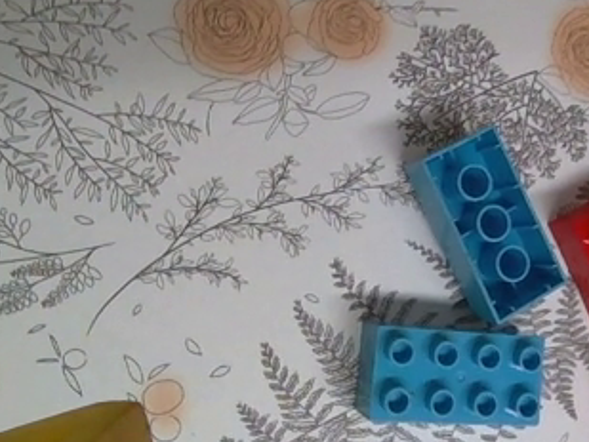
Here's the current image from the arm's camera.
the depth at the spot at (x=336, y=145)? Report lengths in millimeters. 270 mm.
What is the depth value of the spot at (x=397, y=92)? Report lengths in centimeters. 27.5 cm.
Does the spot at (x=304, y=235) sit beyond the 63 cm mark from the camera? No.
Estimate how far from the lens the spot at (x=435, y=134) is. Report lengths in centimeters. 27.7 cm.
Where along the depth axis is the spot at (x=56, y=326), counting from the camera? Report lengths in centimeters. 25.2 cm.
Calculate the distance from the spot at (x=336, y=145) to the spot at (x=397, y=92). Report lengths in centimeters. 3.2 cm.
